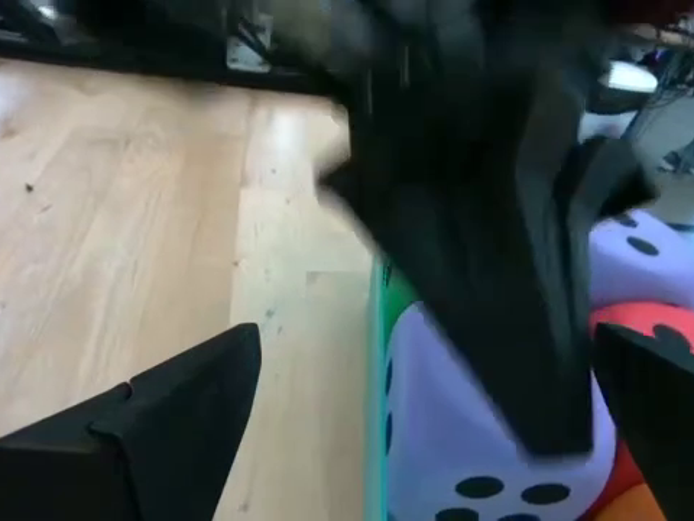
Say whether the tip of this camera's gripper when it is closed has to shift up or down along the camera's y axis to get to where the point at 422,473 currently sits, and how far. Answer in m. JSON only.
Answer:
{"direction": "down", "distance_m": 0.057}

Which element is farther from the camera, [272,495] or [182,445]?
[272,495]

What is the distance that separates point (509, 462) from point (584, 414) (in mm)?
65

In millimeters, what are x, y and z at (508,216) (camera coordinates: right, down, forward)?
(34, -9, 98)

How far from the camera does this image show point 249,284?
11.97 inches

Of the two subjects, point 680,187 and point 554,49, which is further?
point 680,187

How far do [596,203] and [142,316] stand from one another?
24.0 centimetres

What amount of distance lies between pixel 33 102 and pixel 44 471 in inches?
19.44

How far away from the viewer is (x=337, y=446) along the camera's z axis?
228mm

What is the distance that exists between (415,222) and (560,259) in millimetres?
35

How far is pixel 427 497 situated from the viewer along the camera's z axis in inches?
6.74

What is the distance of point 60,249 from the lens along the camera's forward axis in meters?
0.30

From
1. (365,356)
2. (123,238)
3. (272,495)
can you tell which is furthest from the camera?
(123,238)

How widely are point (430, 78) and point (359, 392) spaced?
190mm

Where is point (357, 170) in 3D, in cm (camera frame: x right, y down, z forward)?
(0.3, -2.1, 11.0)

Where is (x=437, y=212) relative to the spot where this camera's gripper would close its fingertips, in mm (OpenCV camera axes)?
(3, -31, 1)

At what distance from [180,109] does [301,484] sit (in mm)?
393

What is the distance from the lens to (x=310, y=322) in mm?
288

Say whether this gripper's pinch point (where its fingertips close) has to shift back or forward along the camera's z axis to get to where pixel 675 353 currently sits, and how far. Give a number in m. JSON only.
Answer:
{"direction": "back", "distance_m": 0.027}

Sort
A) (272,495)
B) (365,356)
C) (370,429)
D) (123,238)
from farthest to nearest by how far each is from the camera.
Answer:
1. (123,238)
2. (365,356)
3. (370,429)
4. (272,495)

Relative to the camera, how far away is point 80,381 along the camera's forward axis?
23.6cm

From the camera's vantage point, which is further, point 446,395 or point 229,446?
point 446,395

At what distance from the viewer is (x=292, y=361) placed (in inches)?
10.39

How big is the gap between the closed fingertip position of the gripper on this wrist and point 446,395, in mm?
64

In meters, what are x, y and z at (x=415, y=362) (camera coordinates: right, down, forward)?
(0.026, 0.039, 0.177)

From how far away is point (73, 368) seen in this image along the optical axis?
0.792 feet

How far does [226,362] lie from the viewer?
9.0cm
